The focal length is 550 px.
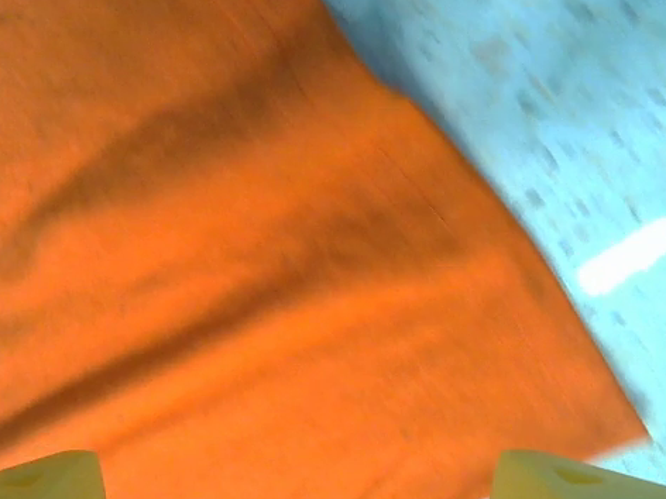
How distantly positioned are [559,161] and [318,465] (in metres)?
0.120

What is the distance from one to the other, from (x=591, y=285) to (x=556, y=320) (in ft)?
0.042

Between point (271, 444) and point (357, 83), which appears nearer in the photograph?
point (357, 83)

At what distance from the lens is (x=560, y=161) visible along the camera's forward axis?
0.139 meters

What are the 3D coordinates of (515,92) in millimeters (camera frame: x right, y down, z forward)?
(43, -37, 135)

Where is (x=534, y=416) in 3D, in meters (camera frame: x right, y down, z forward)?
(0.059, 0.049, 0.164)

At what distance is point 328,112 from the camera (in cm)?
14.2

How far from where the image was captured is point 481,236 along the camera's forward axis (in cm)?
14.7

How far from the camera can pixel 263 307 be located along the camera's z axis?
6.47 inches

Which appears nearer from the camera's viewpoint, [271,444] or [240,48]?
[240,48]

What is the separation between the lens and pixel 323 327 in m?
0.164

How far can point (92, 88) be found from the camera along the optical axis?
14.9 centimetres

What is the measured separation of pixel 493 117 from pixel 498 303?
50 millimetres

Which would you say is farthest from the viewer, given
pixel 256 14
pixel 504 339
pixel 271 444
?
pixel 271 444

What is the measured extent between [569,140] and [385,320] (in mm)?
66

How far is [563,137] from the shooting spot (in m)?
0.137

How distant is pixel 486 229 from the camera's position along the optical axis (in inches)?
5.78

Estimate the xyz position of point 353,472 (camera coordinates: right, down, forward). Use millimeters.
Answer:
(7, 75, 182)

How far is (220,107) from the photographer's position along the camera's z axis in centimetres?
14.6

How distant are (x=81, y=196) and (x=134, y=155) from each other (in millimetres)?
23

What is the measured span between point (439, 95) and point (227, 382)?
108mm

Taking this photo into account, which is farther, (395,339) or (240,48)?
(395,339)

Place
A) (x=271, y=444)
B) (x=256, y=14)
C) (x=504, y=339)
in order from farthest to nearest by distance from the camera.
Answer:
(x=271, y=444) > (x=504, y=339) > (x=256, y=14)
